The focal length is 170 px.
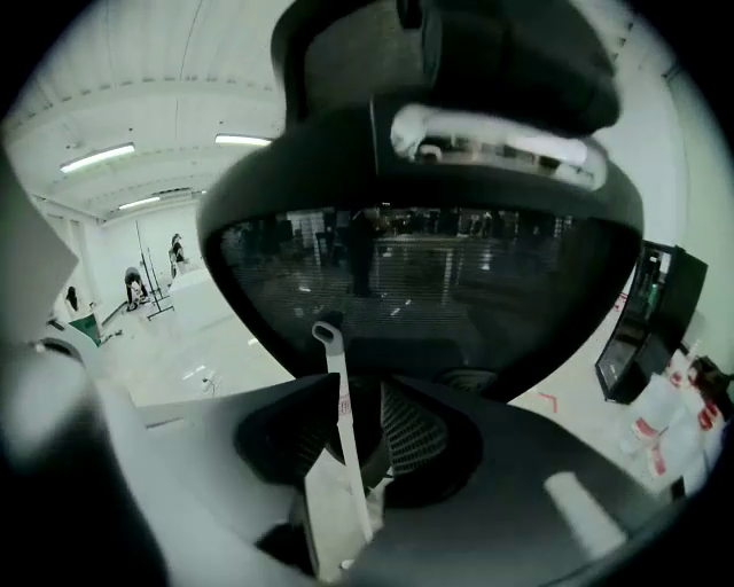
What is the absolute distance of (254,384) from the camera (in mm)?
1096

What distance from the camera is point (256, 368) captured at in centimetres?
123.2
